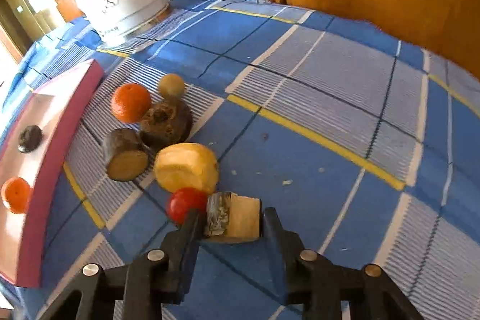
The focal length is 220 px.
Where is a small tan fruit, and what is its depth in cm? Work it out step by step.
Position in the image: (171, 84)
Edges: (157, 86), (185, 86)
Apparent span = 185 - 157 = 28 px
Actual span ≈ 2.6 cm
Distance = focal length * actual span / apparent span = 220 * 2.6 / 28 = 20.4 cm
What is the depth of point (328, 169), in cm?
14.3
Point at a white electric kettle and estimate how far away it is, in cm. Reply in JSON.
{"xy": [121, 0], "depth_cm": 25.6}
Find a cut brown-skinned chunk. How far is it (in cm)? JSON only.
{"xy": [232, 218], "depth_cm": 11.1}
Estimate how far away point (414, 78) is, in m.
0.164
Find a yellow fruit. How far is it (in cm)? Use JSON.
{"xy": [187, 167], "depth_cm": 13.5}
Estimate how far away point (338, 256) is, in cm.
11.3
